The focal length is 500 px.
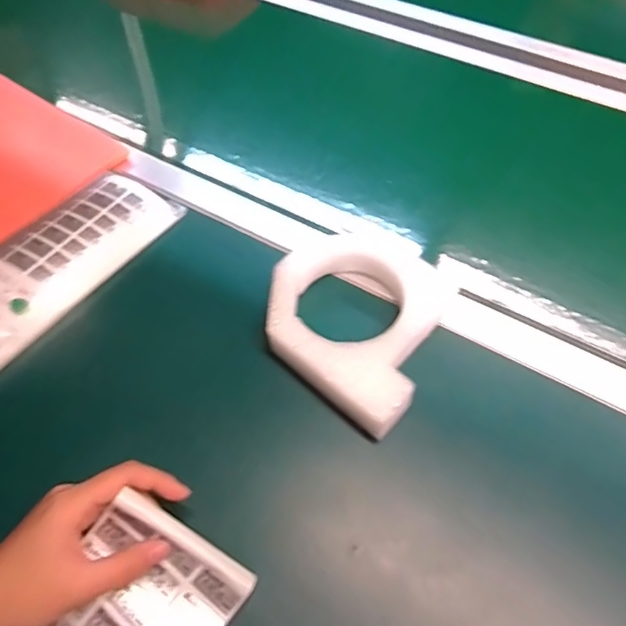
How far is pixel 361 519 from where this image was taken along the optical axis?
0.383 metres

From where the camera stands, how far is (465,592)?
0.338 metres

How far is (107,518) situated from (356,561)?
6.88 inches

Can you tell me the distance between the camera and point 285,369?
448 millimetres

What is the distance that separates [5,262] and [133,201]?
129 mm

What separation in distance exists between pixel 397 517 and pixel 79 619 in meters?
0.216

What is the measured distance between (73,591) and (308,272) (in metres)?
0.292

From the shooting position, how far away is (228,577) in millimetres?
339

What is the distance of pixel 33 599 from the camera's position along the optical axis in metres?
0.310

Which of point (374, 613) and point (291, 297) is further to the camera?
point (291, 297)

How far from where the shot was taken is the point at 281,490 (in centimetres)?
41.0

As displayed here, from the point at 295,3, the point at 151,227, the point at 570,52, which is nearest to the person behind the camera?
the point at 151,227

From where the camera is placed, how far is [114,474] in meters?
0.335

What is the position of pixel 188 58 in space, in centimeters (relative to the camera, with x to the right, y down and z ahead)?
(-31.2, -64.6, 123.2)

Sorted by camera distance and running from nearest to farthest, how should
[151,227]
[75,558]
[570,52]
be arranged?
[75,558]
[151,227]
[570,52]

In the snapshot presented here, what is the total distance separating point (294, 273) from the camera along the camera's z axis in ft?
1.504

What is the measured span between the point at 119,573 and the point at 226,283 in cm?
25.0

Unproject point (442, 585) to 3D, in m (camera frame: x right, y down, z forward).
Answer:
(0.088, 0.182, 0.344)

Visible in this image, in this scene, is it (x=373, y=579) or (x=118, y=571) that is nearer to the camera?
(x=118, y=571)

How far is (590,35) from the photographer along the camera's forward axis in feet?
3.709

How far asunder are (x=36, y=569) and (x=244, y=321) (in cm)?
23.5

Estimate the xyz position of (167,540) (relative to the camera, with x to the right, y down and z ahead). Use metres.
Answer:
(-0.094, 0.147, 0.339)

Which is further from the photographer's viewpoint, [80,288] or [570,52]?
[570,52]
